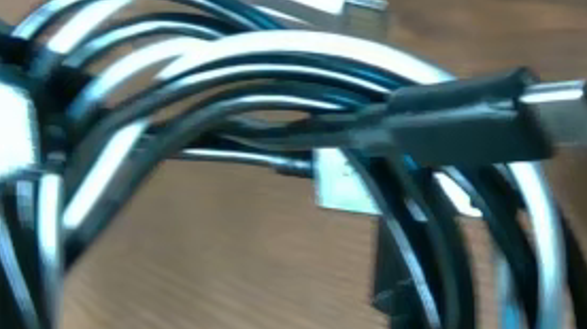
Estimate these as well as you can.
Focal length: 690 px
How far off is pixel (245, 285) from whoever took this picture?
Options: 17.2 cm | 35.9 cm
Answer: 35.9 cm
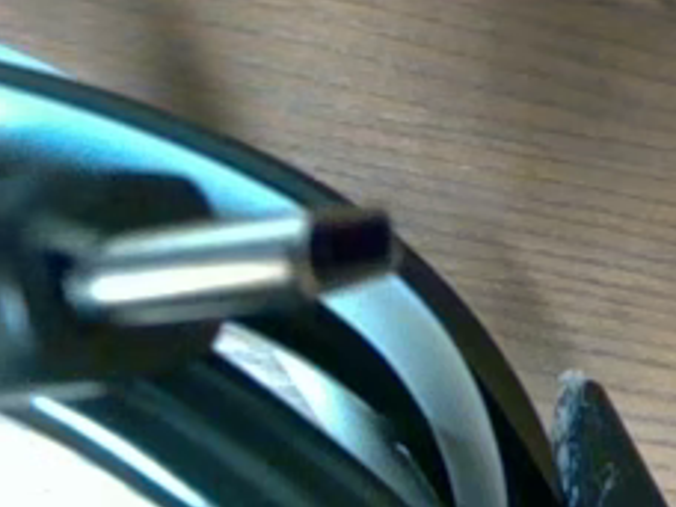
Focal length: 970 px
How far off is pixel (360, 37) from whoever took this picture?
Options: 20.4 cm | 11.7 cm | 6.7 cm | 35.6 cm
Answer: 20.4 cm
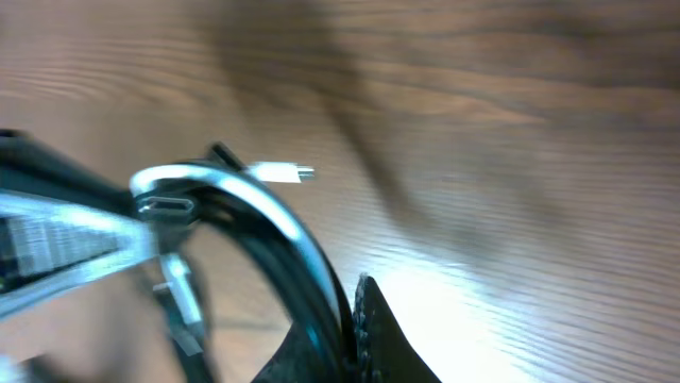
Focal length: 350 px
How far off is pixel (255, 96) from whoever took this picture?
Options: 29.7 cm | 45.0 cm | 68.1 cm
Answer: 29.7 cm
